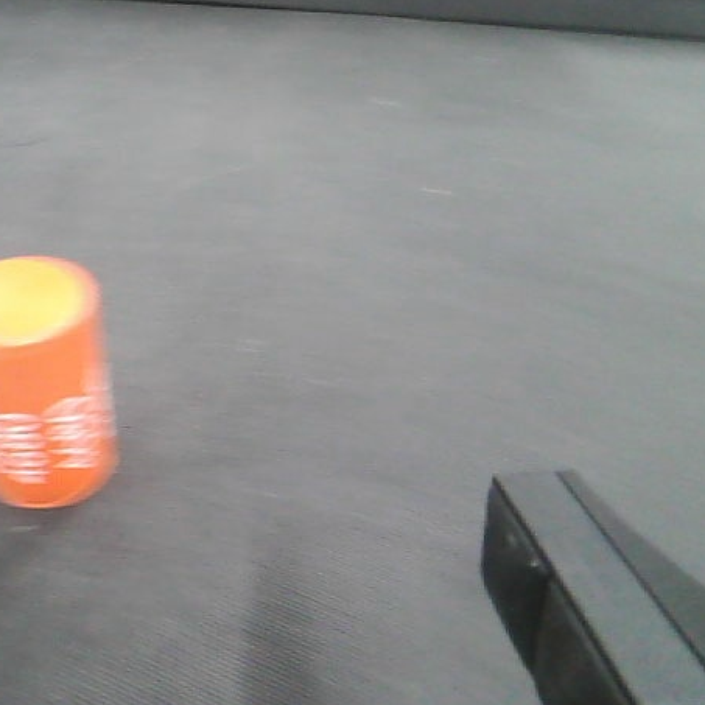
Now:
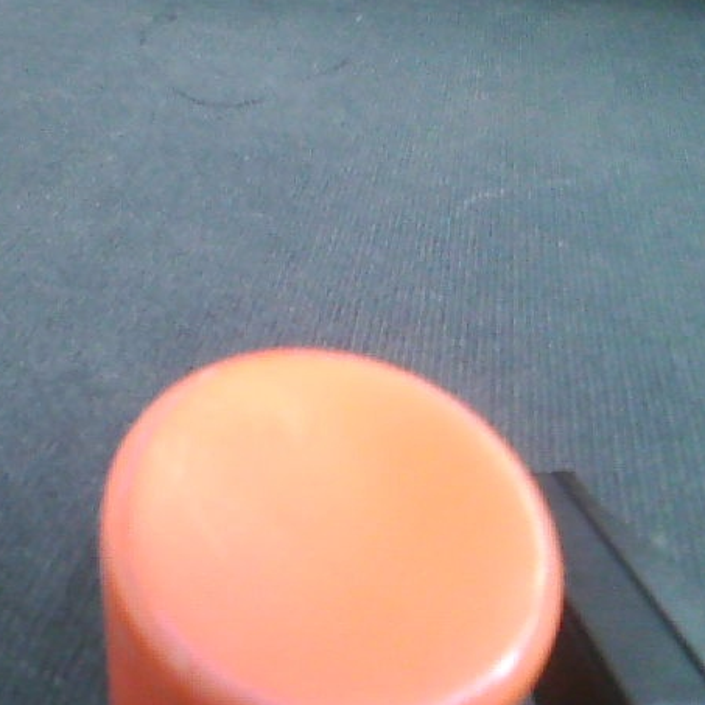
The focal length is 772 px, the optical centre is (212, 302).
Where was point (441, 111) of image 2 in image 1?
[168, 128]
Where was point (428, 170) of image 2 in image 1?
[156, 169]
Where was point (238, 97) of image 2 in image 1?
[32, 137]
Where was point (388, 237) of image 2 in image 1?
[127, 215]
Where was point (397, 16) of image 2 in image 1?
[145, 59]
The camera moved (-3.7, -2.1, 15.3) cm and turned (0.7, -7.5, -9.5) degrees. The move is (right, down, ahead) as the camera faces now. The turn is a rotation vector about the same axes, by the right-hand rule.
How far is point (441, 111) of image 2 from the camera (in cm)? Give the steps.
Match in image 1: (168, 128)
Lens distortion: small
Corrected for the turn = (168, 128) rotated by (-0.7, 7.5, 9.5) degrees = (297, 141)
Disparity in x = 297 − 441 = -144 px
Pixels from centre = 297 − 212 = 85 px
Depth = (focal length × move right − pixels from centre × move ahead) / disparity = (772 × (-3.7) − 85 × 15.3) / (-144) = (-2856.4 − 1300.5) / (-144) = -4156.9 / (-144) = 28.9 cm
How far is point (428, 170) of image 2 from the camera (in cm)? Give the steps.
Match in image 1: (156, 169)
Lens distortion: small
Corrected for the turn = (156, 169) rotated by (-0.7, 7.5, 9.5) degrees = (279, 180)
Disparity in x = 279 − 428 = -149 px
Pixels from centre = 279 − 212 = 67 px
Depth = (focal length × move right − pixels from centre × move ahead) / disparity = (772 × (-3.7) − 67 × 15.3) / (-149) = (-2856.4 − 1025.1) / (-149) = -3881.5 / (-149) = 26.1 cm
